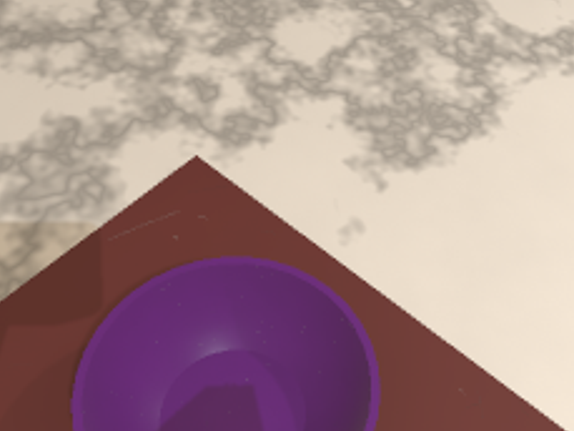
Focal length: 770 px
Input: Need the camera-distance difference: the point at 482,48 minus the point at 505,294. Report lengths in mm. Leave out the unit.
Output: 90
Input: Estimate the camera's range to the point at 474,352. Report lengths in mm. Leave out the unit.
Output: 304
Input: What depth does the camera see the bowl near 226,399 at? Report lengths in mm. Leave out the unit.
Output: 286
Input: Camera-to-point at 116,251 range? Report lengths in mm. Leave out the unit.
Output: 328
Input: Estimate the distance between the camera and the point at 452,316. Report lengths in mm. Leave out the unit.
Output: 313
Input: Determine the distance from the point at 452,316 to the bowl near 226,399. Report lengths in mm. Leave out the unit.
Output: 97
